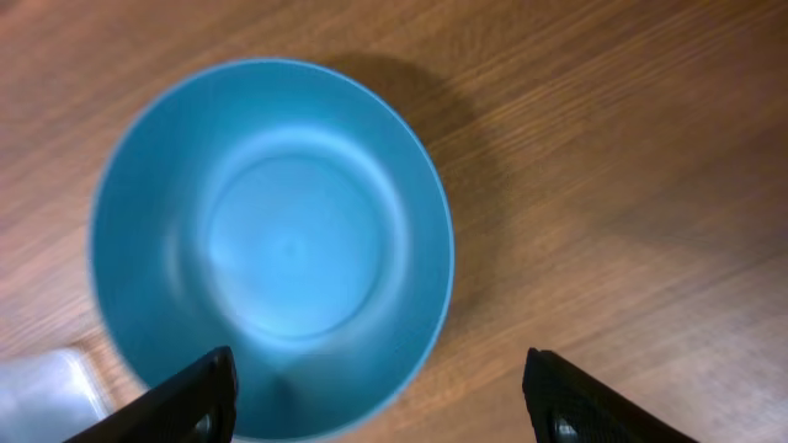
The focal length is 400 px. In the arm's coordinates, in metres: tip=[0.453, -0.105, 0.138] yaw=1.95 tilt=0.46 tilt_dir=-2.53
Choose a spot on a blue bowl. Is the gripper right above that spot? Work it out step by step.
Blue bowl: pixel (272, 238)
Going straight down, the gripper lands at: (417, 284)
Error right in the image ≈ -0.095 m
Error up in the image ≈ 0.025 m
Image right, in the arm's axes = (cos(yaw), sin(yaw)) = (cos(1.95), sin(1.95)) = (-0.370, 0.929)
Image up, in the arm's axes = (-sin(yaw), cos(yaw)) = (-0.929, -0.370)
Move = error right * image right + error up * image up = -0.095 * (-0.370, 0.929) + 0.025 * (-0.929, -0.370) = (0.012, -0.098) m
Target = tip + move = (0.453, -0.105) + (0.012, -0.098) = (0.465, -0.203) m
Length of the move = sqrt(0.012^2 + (-0.098)^2) = 0.099 m
Lined up (within 0.02 m)? 0.099 >= 0.02, so no
